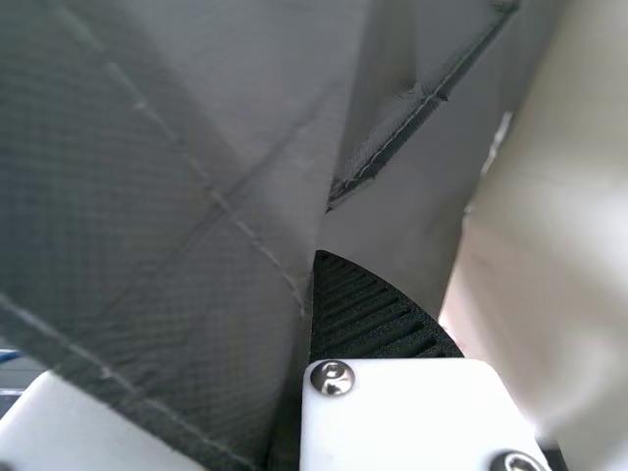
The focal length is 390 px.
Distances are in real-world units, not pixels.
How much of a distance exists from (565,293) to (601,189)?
0.205 feet

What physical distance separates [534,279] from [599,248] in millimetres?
40

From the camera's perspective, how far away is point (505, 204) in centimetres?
24.0

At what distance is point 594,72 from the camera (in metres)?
0.237

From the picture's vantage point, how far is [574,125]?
23.9 cm

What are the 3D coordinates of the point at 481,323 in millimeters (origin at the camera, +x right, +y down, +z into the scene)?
(108, 57, 249)

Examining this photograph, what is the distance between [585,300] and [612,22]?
6.77 inches

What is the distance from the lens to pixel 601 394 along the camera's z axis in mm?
196

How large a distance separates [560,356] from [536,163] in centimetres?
12.1

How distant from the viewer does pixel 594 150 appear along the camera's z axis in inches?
8.87

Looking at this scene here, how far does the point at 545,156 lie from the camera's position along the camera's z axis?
0.249 metres

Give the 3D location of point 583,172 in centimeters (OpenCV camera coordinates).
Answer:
(16.0, -3.7, 22.7)

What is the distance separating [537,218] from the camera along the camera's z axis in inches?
9.57

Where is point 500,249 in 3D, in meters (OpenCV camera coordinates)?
(0.117, 0.009, 0.240)

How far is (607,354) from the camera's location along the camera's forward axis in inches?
7.76

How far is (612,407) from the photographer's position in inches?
7.52
